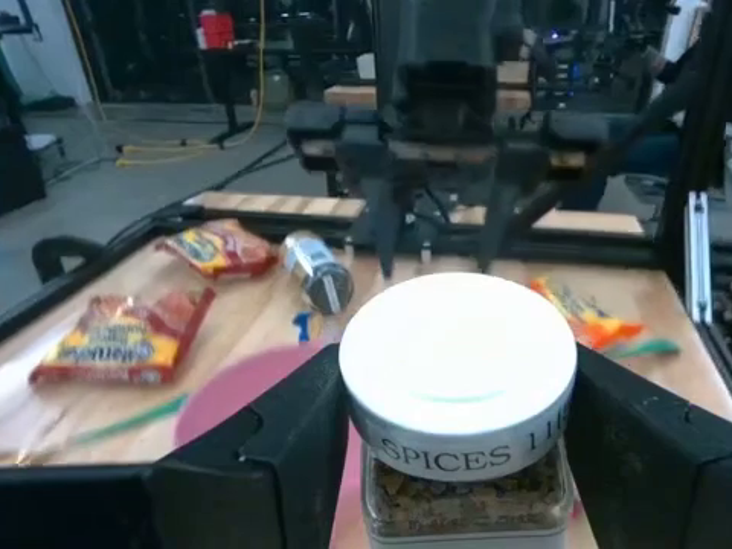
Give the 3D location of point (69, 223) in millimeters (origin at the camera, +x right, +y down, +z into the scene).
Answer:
(-1779, -307, 3139)

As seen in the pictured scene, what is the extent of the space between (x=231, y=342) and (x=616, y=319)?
0.417 metres

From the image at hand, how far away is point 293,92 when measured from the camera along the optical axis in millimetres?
4741

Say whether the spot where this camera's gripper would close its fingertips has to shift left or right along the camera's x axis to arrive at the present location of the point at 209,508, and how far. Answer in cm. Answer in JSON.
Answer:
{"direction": "left", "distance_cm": 3.5}

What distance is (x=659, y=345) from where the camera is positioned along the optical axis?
45.7 centimetres

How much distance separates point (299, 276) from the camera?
0.572 m

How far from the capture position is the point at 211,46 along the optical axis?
4.216 metres

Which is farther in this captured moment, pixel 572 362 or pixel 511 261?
pixel 511 261

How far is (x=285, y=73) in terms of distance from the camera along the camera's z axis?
14.752ft

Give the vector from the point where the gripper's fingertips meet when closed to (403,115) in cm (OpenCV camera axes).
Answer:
(0.2, -11.2, 17.7)

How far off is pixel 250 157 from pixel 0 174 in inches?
63.40

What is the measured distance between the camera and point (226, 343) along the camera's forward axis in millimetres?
528

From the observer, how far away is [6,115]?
138.77 inches

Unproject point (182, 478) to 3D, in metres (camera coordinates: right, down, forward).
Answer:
(-0.015, 0.017, 0.042)

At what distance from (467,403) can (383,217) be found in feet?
0.676

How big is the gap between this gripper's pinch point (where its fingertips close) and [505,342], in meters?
0.022

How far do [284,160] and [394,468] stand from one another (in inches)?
157.86

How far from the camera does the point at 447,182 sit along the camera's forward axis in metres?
0.295

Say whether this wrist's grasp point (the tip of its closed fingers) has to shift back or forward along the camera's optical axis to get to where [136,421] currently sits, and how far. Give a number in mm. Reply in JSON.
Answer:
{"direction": "forward", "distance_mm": 328}

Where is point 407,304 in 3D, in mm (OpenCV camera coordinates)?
(9, 6, 101)

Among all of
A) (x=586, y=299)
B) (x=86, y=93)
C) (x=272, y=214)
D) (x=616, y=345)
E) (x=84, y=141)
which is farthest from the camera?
(x=86, y=93)

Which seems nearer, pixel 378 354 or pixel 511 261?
pixel 378 354

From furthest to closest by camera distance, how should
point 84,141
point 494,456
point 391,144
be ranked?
point 84,141 → point 391,144 → point 494,456

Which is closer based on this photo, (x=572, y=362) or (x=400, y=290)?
(x=572, y=362)

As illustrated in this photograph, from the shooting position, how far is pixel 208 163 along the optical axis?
403.8 centimetres

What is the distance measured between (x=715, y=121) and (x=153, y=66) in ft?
18.029

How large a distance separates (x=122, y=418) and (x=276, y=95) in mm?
4743
